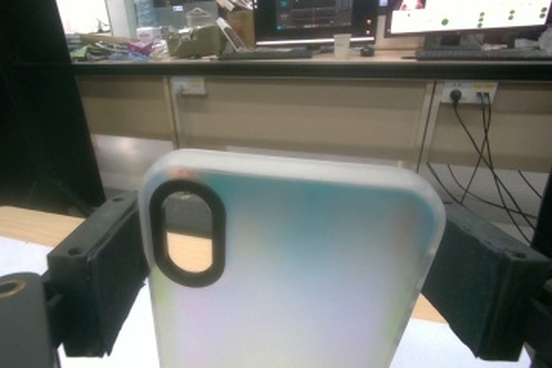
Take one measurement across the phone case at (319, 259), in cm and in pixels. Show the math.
Physical span: about 6.8 cm
Opposite edges: (147, 259), (431, 259)
Apparent span = 431 - 147 = 284 px
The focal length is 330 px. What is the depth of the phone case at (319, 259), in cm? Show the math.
Distance from the camera = focal length * physical span / apparent span = 330 * 6.8 / 284 = 7.9 cm
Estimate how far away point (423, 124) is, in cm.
139.8
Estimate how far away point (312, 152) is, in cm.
162.8
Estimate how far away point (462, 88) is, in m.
1.26
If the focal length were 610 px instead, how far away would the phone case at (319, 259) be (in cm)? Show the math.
Distance from the camera = focal length * physical span / apparent span = 610 * 6.8 / 284 = 14.6 cm
